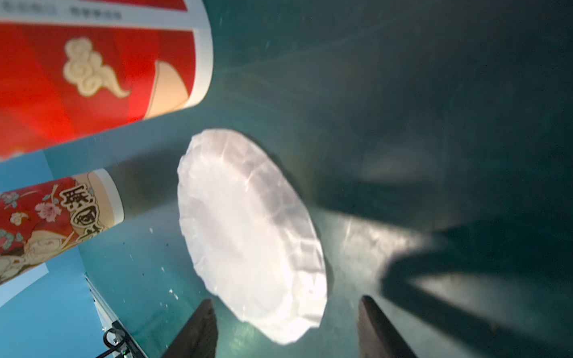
[request] Depth of the spot at 450,349 from the viewer?
A. 0.06 metres
B. 0.13 metres
C. 0.20 metres
D. 0.09 metres
[reply] D
[request] Depth of the spot at 545,140 from the viewer?
A. 0.02 metres
B. 0.03 metres
C. 0.01 metres
D. 0.06 metres
[reply] D
[request] Depth of the spot at 435,250 from the viewer?
A. 0.19 metres
B. 0.09 metres
[reply] B
[request] Depth of the spot at 350,72 from the viewer?
A. 0.09 metres
B. 0.26 metres
C. 0.05 metres
D. 0.15 metres
[reply] A
